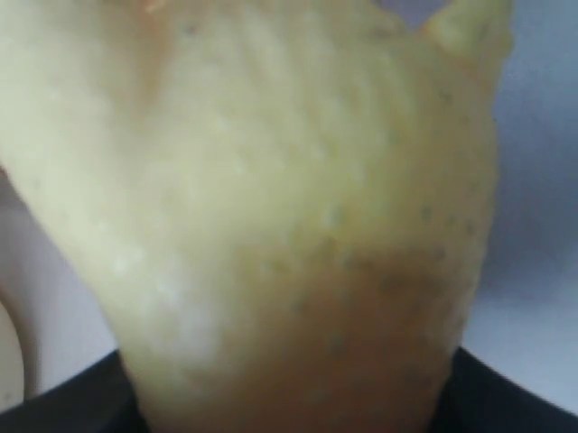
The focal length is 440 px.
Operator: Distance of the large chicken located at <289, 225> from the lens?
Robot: I'd estimate 2.2 in.
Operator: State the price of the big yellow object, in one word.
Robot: Unknown
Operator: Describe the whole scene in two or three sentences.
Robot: A pale yellow, bumpy object that looks like a rubber chicken fills most of the view, very close to the camera and slightly blurry. Black gripper fingers are on either side of it at the bottom. Behind it is a plain greyish surface, with part of a pale rounded object at the left edge.
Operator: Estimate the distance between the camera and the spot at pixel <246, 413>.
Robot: Roughly 2.3 in.
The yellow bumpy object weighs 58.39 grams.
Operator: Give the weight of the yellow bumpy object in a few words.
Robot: 58.39 grams
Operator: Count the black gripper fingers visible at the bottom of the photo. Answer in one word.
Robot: Two
